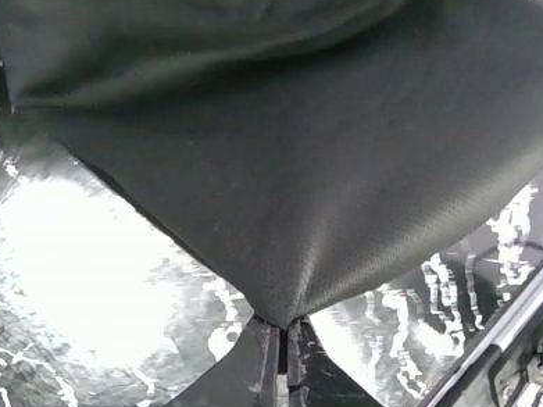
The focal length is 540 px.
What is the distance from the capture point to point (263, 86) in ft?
0.73

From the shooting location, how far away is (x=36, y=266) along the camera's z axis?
254mm

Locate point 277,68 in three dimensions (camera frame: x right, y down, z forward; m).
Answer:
(0.002, -0.055, 0.230)

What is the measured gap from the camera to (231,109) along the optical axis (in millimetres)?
214

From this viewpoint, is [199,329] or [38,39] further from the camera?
[199,329]

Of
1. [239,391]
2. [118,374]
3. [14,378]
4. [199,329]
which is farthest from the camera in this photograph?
[199,329]

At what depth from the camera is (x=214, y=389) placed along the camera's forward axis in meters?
0.09

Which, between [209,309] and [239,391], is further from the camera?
[209,309]

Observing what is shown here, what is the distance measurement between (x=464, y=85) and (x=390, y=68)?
30mm

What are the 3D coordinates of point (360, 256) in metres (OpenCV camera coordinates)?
(0.026, 0.015, 0.154)

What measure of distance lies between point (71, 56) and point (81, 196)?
0.06 meters

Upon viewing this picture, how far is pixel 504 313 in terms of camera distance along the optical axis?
53.2cm

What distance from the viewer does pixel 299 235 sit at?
0.16 meters

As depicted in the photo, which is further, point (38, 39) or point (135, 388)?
point (135, 388)

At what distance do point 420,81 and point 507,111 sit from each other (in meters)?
0.04

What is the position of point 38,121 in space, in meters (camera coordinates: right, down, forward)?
(-0.102, -0.035, 0.245)

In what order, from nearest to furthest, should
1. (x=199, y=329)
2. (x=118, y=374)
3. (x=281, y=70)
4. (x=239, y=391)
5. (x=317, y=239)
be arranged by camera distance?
(x=239, y=391), (x=317, y=239), (x=281, y=70), (x=118, y=374), (x=199, y=329)

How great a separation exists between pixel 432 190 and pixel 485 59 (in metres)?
0.08

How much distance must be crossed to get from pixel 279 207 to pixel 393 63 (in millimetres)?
93

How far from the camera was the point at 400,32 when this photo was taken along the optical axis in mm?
237

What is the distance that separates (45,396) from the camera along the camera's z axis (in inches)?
10.36

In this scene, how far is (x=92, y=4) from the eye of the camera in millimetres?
245

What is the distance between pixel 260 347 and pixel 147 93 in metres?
0.15
